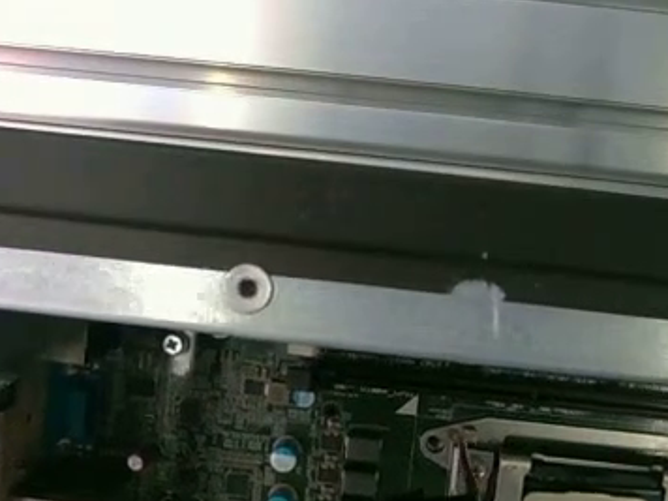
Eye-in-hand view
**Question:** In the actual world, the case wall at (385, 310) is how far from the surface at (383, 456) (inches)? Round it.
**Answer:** The surface at (383, 456) lies at a distance from the case wall at (385, 310) of about 7 in.

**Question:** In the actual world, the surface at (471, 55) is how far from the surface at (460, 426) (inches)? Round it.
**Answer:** The surface at (460, 426) lies at a distance from the surface at (471, 55) of about 5 in.

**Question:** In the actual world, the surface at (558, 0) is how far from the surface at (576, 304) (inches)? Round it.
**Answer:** The surface at (576, 304) lies at a distance from the surface at (558, 0) of about 8 in.

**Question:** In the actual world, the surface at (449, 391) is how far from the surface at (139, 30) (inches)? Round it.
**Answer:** The surface at (139, 30) lies at a distance from the surface at (449, 391) of about 6 in.

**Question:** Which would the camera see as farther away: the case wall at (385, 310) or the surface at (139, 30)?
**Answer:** Out of the case wall at (385, 310) and the surface at (139, 30), the one further from the camera is the surface at (139, 30).

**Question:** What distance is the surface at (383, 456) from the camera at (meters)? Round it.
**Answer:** The range from the camera to the surface at (383, 456) is 0.23 m.

